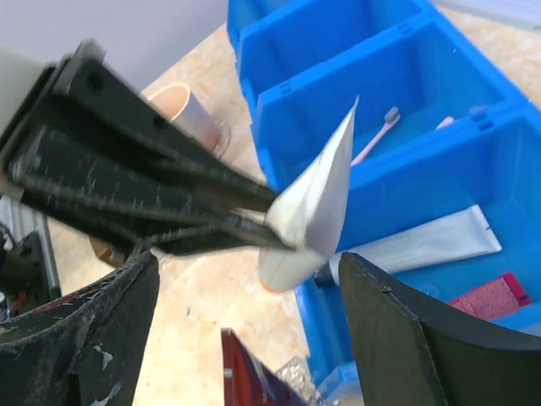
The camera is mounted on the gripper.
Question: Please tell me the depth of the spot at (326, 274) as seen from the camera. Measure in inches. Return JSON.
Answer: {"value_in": 14.9}

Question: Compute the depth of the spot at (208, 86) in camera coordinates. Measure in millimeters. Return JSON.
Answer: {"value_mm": 705}

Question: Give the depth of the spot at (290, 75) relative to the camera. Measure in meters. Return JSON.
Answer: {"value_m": 0.575}

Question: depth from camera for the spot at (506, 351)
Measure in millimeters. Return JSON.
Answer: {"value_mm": 52}

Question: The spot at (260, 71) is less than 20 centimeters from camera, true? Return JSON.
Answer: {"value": false}

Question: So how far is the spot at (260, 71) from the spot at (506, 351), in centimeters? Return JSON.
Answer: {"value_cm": 55.2}

